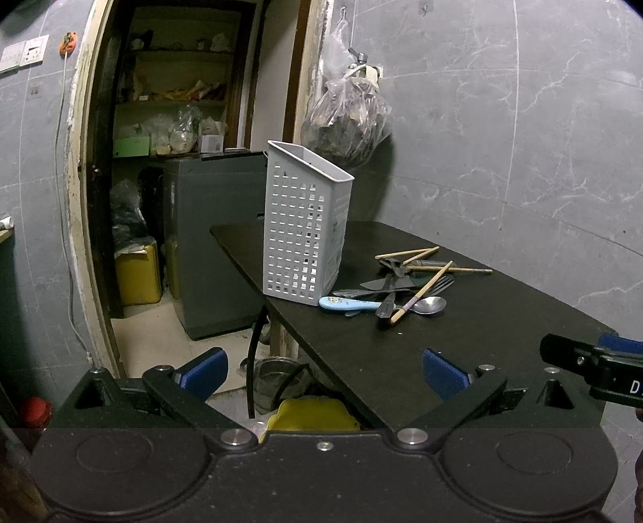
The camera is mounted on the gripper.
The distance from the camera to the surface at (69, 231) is 24.4 inches.
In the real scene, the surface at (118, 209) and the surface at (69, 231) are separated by 36.3 inches, point to point.
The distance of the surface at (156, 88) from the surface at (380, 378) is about 83.7 inches.
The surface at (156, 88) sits 57.1 inches from the camera.
